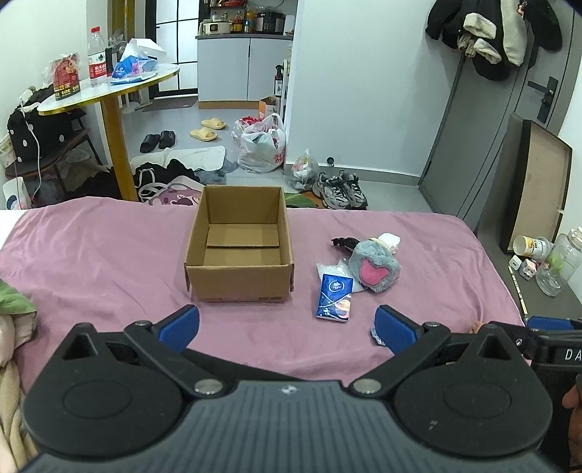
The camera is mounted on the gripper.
**Estimate, in the real 3D scene, the distance from the surface at (x=112, y=282) to the surface at (x=433, y=90). I need it in cm.**
roughly 167.1 cm

**Please tell me the depth of the surface at (x=112, y=282) as seen from the camera. I need it in cm.**
42.0 cm.

**Could you estimate how far the surface at (x=399, y=35) is from the camera? I need it in cm.**
Roughly 98.5 cm from the viewpoint.

**Say the depth of the surface at (x=284, y=167). I need it in cm.**
About 153.8 cm from the camera.

**From this vantage point, how far off is the surface at (x=378, y=203)? I need it in cm.**
Estimated at 146.6 cm.

**How far does the surface at (x=211, y=341) lie from the point of view of this shot? I need it in cm.**
Approximately 37.6 cm.

**What's the camera depth reading for the surface at (x=303, y=204)? I need it in cm.**
136.8 cm or so.

